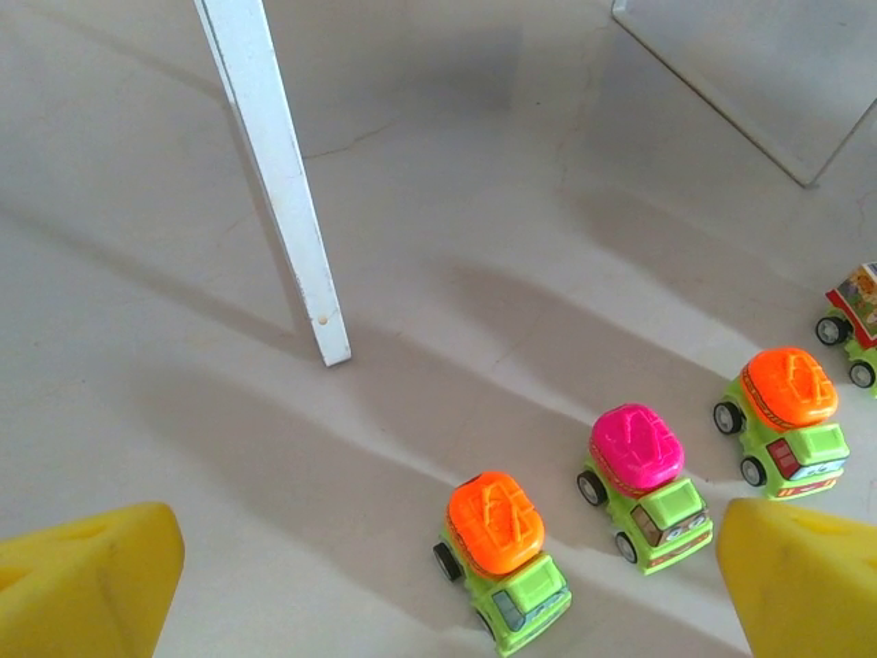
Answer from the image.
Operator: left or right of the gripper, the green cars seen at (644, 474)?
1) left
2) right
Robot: 2
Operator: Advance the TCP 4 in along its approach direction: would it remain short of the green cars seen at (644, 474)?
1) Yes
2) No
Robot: 2
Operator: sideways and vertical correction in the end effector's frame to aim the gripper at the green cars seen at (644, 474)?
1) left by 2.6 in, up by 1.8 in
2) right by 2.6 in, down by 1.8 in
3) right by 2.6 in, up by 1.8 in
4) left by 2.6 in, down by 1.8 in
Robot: 2
